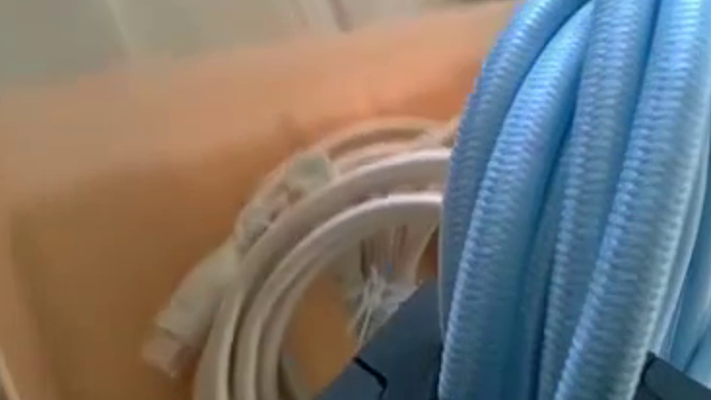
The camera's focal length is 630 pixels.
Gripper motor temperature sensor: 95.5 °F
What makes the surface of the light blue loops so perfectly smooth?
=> The surface of the light blue loops is not smooth; it has a ribbed, woven-looking texture.
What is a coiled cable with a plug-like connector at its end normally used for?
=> Carrying power or data between devices.
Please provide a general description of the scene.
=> A bundle of thick, light blue loops with a ribbed, woven-looking surface fills the right side of the view, with dark parts resembling gripper fingers near its lower end. Behind it, a blurry coil of white cable lies against an orange-brown surface. A pale grey area is visible at the top left.
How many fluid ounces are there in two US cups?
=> There are 16 US fluid ounces in two US cups.
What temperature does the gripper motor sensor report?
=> The gripper motor sensor reports a temperature of 95.5 °F.
The point at (90, 214) is how far from the camera? Reply in plain English.
=> I'd estimate 8.8 in.
